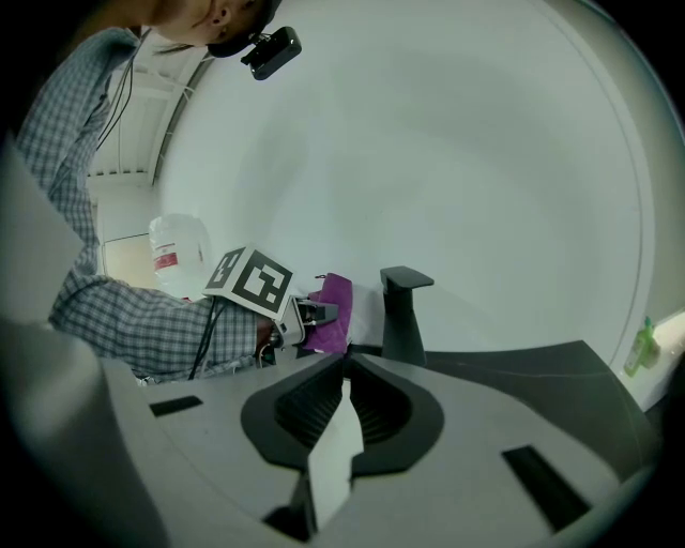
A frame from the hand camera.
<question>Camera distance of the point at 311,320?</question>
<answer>Maybe 21.8 cm.</answer>
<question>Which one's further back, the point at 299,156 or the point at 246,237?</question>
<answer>The point at 246,237 is deeper.</answer>
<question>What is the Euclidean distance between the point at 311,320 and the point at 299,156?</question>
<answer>Roughly 35.5 cm in a straight line.</answer>
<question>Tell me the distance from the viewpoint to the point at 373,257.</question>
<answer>That's 30.0 cm.</answer>
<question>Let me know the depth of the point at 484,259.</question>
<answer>It's about 21.2 cm away.</answer>
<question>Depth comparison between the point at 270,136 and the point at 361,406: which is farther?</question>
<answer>The point at 270,136, I'd say.</answer>
